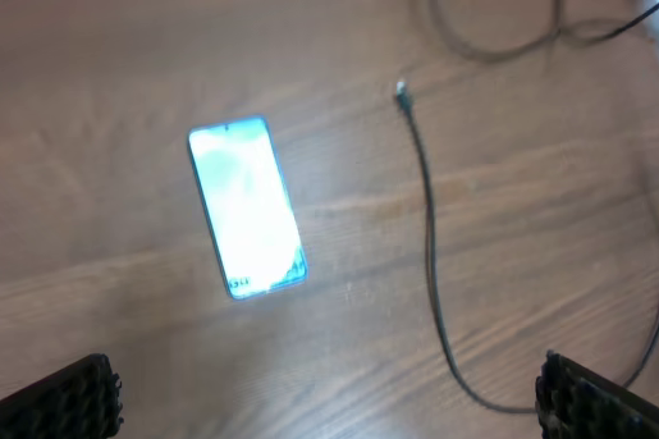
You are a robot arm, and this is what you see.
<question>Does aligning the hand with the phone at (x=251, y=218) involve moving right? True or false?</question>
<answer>false</answer>
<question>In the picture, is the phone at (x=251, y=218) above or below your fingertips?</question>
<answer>above</answer>
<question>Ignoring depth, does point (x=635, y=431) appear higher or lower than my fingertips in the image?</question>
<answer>lower</answer>
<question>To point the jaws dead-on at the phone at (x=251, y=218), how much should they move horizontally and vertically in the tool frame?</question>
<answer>left: 5.9 cm; down: 8.5 cm</answer>
